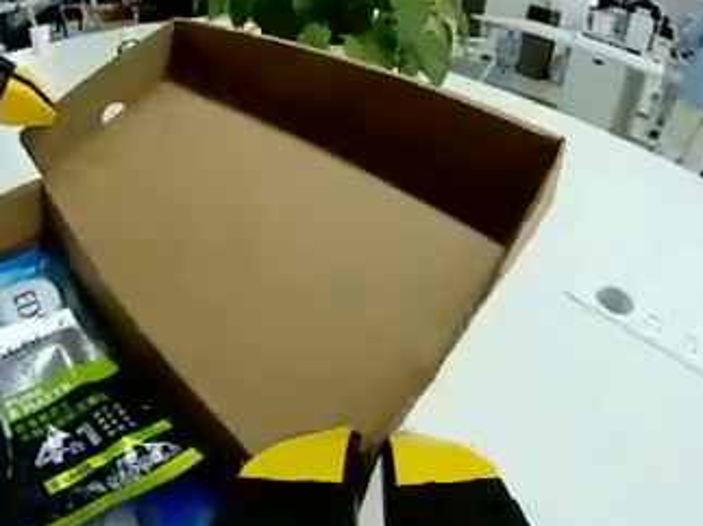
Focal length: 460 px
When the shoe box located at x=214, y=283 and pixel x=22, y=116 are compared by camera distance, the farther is pixel x=22, y=116.
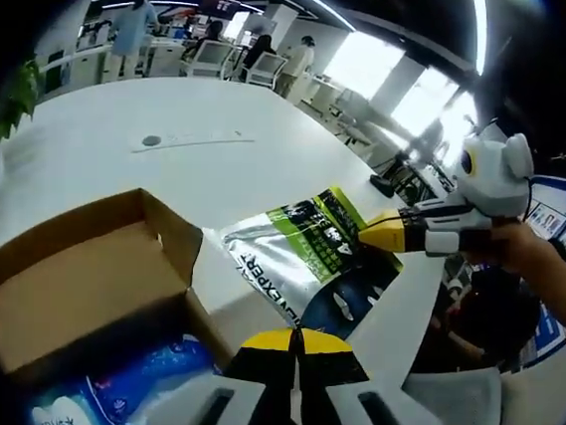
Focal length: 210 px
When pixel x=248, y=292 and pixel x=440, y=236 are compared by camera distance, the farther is pixel x=248, y=292.
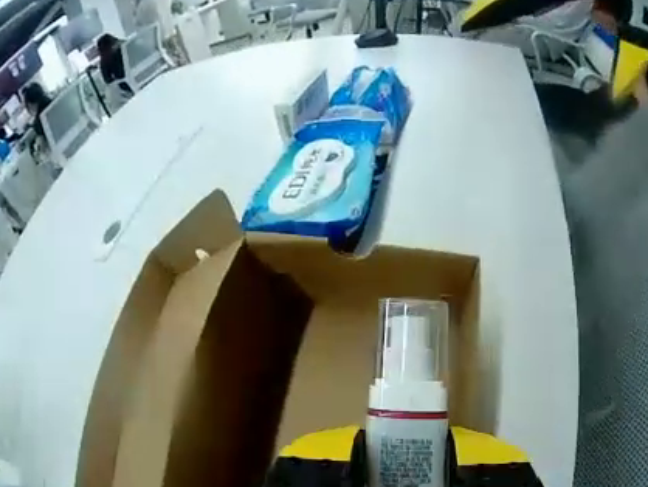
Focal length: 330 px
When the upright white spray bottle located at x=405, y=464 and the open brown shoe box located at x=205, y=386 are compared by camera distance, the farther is the open brown shoe box.
